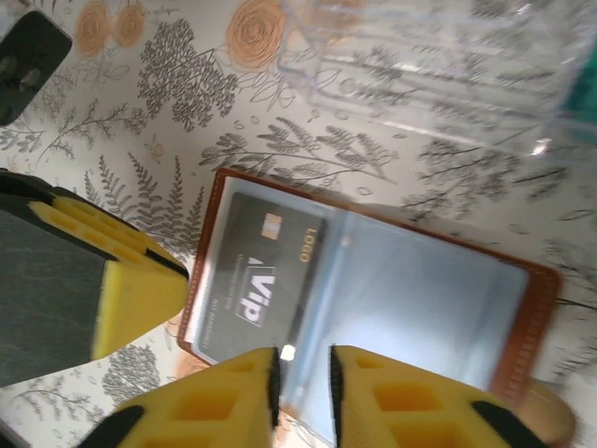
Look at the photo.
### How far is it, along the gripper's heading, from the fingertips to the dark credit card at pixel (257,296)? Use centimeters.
7.2 centimeters.

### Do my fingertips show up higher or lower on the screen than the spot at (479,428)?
Higher.

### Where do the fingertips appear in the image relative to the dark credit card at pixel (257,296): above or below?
Below.

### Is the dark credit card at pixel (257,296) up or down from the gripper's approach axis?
Down.

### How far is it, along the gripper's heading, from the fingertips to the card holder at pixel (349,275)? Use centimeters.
5.9 centimeters.

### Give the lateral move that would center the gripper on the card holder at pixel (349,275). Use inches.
Right 0.8 inches.

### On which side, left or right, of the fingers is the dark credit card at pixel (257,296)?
Left.

